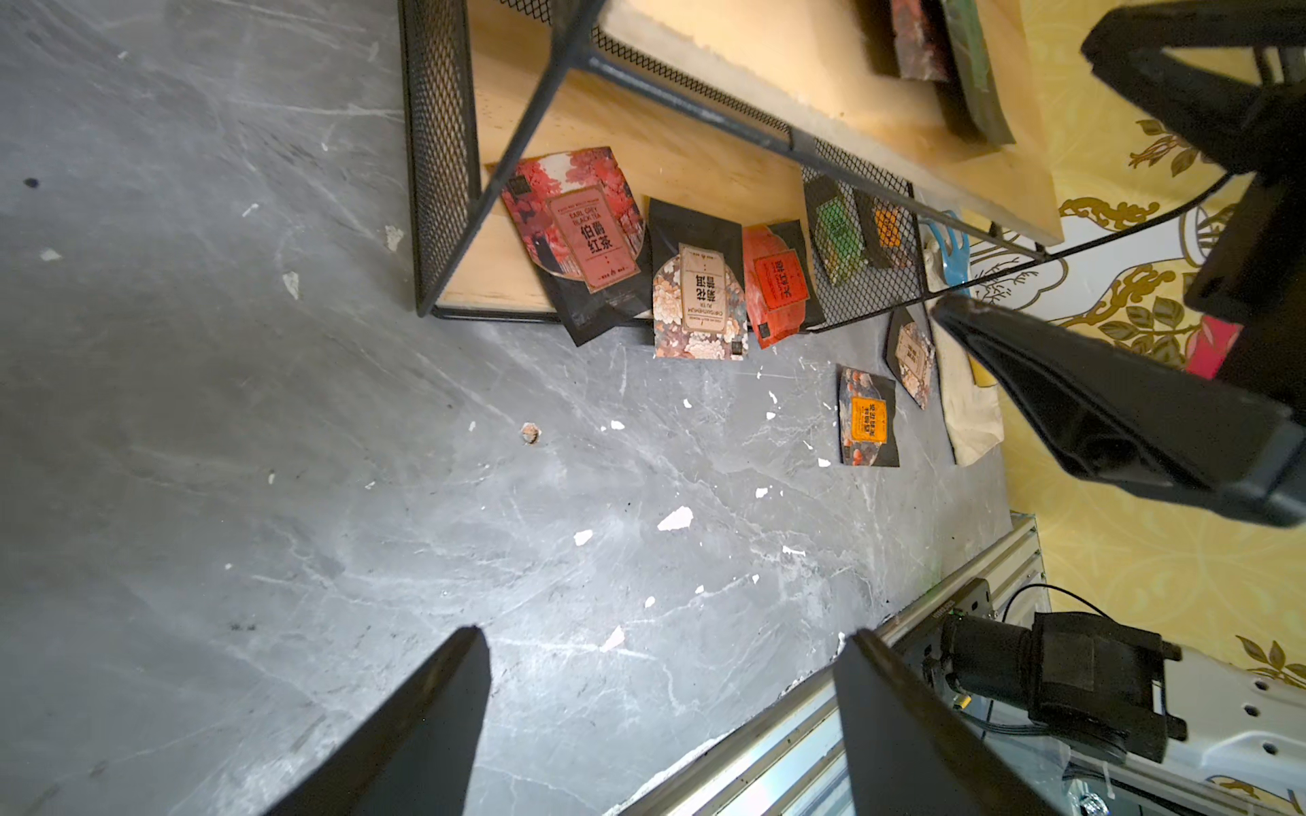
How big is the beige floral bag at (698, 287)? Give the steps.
Physical size ~ 8.8 cm
Opposite edges: (695, 211), (702, 358)
Size in pixels = sqrt((702 - 695)**2 + (358 - 211)**2) = 147 px
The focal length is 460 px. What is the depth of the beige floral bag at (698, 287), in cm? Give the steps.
Distance = focal length * physical size / size in pixels = 460 * 8.8 / 147 = 27.5 cm
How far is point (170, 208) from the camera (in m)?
0.163
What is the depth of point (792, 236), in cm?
35.4
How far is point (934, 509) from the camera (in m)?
0.476
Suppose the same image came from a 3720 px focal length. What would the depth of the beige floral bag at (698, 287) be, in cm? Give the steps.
Distance = focal length * physical size / size in pixels = 3720 * 8.8 / 147 = 222.7 cm
